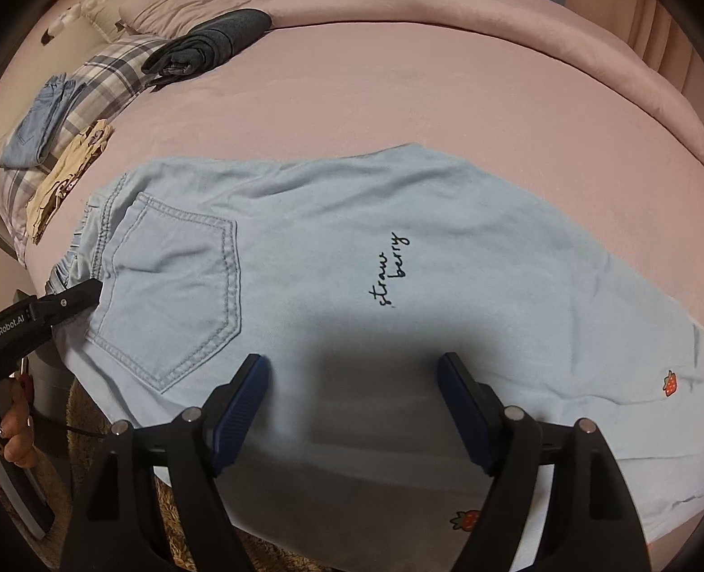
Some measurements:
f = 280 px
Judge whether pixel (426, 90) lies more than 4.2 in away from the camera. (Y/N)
Y.

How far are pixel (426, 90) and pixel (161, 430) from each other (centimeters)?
The straight-line distance between pixel (426, 90) and pixel (161, 430) is 28.1 cm.

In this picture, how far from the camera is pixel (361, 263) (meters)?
Seen from the camera, pixel (361, 263) lies at a depth of 0.129 m.

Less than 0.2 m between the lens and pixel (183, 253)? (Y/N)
Y.

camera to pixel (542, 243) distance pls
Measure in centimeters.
Pixel (542, 243) sits 12.2 cm from the camera.

